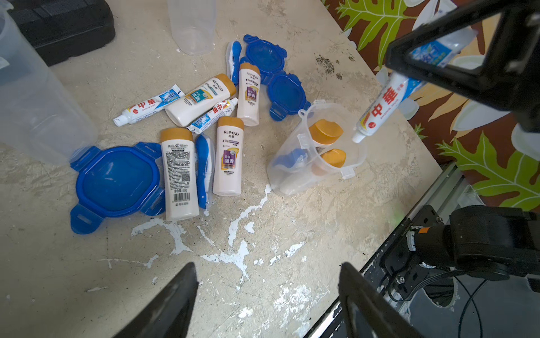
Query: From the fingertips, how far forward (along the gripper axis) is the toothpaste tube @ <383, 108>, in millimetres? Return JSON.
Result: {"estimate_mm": 100}
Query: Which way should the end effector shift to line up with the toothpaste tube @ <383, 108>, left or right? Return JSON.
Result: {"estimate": "right"}
